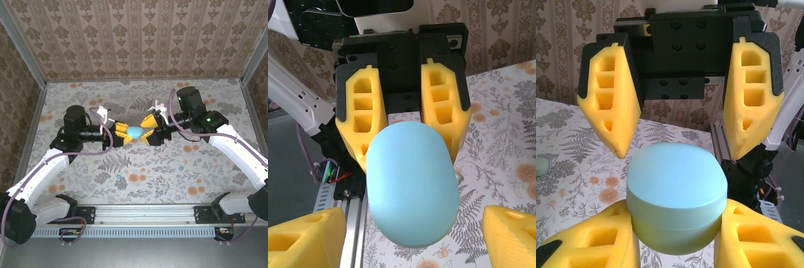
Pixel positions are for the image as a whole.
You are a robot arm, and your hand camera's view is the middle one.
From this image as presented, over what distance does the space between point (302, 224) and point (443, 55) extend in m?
0.117

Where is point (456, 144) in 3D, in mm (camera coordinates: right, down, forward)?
(30, 6, 117)

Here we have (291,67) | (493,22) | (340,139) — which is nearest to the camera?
(340,139)

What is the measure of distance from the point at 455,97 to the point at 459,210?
318mm

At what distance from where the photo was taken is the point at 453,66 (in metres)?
0.131

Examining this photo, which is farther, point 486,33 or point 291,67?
point 291,67

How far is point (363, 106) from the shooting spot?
0.131m

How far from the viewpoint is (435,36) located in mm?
143

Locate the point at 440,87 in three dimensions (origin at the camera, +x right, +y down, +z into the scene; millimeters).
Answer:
(23, -27, 127)

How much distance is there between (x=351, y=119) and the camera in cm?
12.3

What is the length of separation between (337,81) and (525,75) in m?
0.599

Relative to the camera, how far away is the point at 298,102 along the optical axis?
1.297 ft

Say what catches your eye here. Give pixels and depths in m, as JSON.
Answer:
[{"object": "case", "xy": [412, 184], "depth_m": 0.090}]

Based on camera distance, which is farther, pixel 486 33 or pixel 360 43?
pixel 486 33

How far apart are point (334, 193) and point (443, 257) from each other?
10.61 inches

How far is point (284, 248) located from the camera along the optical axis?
7.4cm

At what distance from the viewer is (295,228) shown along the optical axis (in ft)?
0.242

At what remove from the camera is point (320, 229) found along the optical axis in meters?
0.073
